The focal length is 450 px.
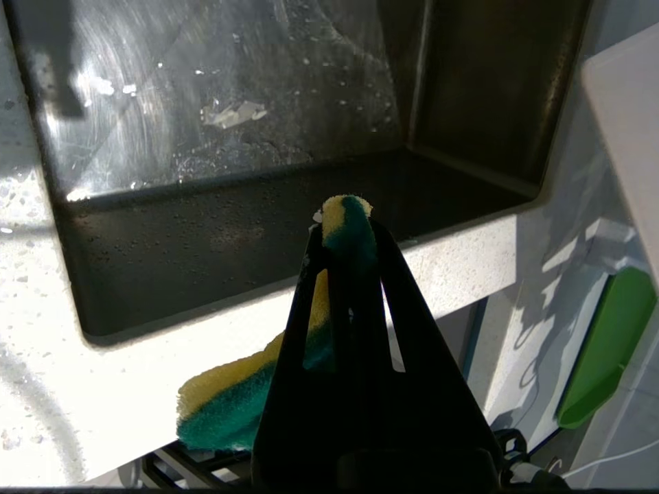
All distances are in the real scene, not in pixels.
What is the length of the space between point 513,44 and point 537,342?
445mm

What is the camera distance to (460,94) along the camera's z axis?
23.54 inches

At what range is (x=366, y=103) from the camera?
0.60 metres

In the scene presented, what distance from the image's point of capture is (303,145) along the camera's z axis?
0.56m

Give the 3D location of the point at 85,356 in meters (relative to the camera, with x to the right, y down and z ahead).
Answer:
(-0.146, 0.066, 0.259)

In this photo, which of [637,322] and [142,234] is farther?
[637,322]

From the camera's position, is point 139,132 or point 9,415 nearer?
point 9,415

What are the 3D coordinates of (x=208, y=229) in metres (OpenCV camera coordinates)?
(-0.113, -0.016, 0.412)

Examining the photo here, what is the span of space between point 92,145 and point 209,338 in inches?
9.23

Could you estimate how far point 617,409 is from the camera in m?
1.13

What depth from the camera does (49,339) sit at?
24.3 centimetres

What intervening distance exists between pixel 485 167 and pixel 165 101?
1.310 ft

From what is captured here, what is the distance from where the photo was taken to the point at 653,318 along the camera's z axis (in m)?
1.03

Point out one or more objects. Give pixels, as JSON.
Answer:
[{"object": "sponge", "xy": [226, 404]}]

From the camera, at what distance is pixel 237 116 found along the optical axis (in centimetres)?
49.5

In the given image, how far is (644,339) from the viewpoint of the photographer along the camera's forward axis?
1.05 meters

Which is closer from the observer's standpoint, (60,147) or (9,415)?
(9,415)

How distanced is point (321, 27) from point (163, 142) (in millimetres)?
238
